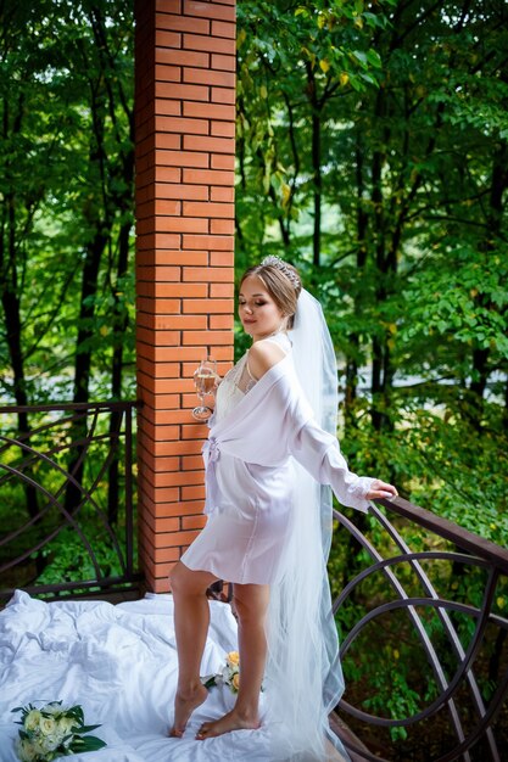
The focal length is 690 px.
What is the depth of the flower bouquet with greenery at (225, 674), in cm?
264.8
